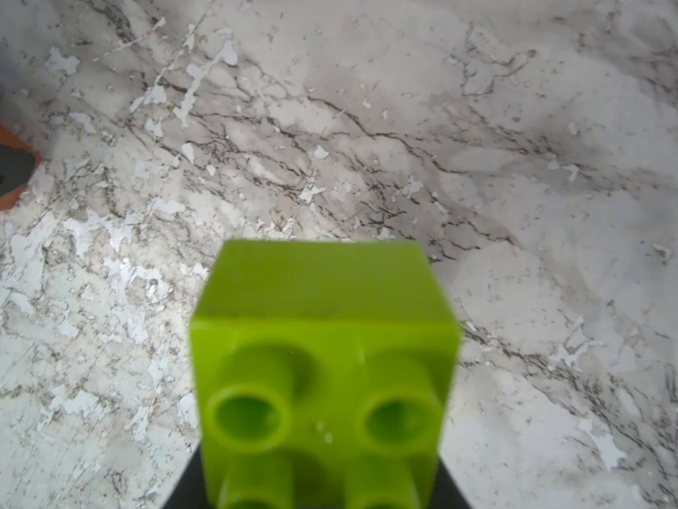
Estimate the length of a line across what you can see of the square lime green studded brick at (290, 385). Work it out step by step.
Actual size ≈ 4.0 cm
Edge pixels: (197, 385), (449, 385)
Size in the image = 449 - 197 = 252 px
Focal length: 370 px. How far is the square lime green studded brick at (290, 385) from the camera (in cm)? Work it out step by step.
Depth = focal length × actual size / size in the image = 370 × 4.0 / 252 = 5.9 cm
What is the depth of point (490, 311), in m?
0.187
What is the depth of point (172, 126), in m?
0.179
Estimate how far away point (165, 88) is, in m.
0.177
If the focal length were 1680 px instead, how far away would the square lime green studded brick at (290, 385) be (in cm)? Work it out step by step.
Depth = focal length × actual size / size in the image = 1680 × 4.0 / 252 = 26.7 cm
